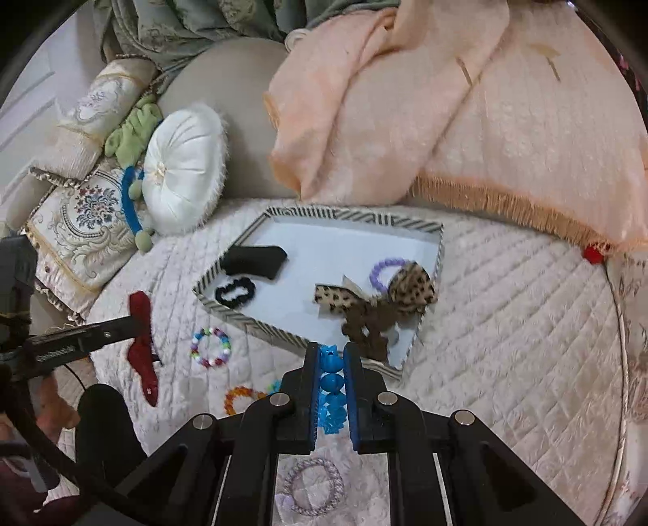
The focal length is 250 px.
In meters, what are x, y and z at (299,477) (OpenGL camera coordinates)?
(-0.025, -0.180, -0.186)

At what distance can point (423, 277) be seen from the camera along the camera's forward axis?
235mm

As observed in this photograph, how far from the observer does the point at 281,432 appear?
6.8 cm

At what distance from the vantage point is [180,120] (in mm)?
477

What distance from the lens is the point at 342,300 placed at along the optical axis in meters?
0.295

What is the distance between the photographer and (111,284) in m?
0.569

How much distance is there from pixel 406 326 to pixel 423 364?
51mm

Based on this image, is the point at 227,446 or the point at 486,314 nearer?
the point at 227,446

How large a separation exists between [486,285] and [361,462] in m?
0.260

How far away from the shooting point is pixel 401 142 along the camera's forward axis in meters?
0.339

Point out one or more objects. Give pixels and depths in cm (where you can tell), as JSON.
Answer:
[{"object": "blue bead bracelet", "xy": [332, 389]}, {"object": "multicolour bead bracelet", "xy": [211, 348]}, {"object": "bow", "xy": [142, 348], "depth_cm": 17.3}]

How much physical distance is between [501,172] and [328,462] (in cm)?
45.0

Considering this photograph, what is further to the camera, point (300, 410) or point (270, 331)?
point (270, 331)

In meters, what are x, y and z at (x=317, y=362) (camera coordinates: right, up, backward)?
(-0.004, -0.033, -0.107)

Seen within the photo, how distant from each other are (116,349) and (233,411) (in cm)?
34.4

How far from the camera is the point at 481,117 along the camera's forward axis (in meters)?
0.253

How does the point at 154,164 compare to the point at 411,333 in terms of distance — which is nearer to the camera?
the point at 411,333

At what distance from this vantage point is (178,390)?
279 mm
